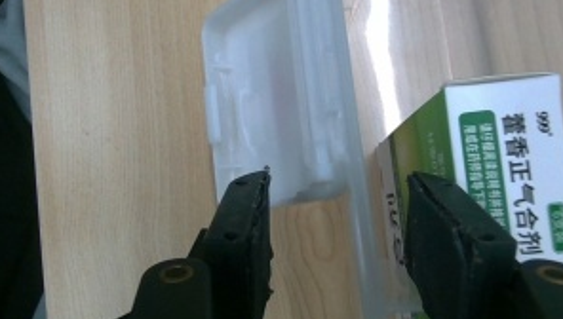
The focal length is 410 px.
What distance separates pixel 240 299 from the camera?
0.246 ft

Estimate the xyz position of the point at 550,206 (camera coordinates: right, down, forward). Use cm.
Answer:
(6.2, 1.1, 9.0)

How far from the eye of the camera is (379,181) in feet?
0.612

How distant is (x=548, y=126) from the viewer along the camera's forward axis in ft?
0.305

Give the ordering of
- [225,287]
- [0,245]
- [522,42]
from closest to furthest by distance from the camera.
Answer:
[225,287]
[522,42]
[0,245]

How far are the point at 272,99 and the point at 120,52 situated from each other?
4.52 inches

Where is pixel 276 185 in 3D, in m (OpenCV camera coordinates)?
(-0.001, 0.006, 0.101)

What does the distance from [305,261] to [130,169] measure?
0.092 meters

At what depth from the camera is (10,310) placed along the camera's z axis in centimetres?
25.7

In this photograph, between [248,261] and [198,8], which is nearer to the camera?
[248,261]

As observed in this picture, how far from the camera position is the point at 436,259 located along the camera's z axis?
7.9 centimetres

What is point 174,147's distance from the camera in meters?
0.198

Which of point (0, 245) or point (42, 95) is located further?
point (0, 245)

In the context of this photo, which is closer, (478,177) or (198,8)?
(478,177)

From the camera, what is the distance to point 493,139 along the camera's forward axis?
0.094 meters

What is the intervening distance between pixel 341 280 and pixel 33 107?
167 millimetres

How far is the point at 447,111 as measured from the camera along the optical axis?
3.81 inches

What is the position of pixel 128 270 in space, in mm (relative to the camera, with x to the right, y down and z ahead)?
(-70, 51, 191)

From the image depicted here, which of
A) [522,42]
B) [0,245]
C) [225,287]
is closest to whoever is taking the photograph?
[225,287]

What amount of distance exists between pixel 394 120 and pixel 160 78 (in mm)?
113

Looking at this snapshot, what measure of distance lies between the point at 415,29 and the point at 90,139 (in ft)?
0.538

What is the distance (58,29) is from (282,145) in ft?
0.532

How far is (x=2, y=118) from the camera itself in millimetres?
270
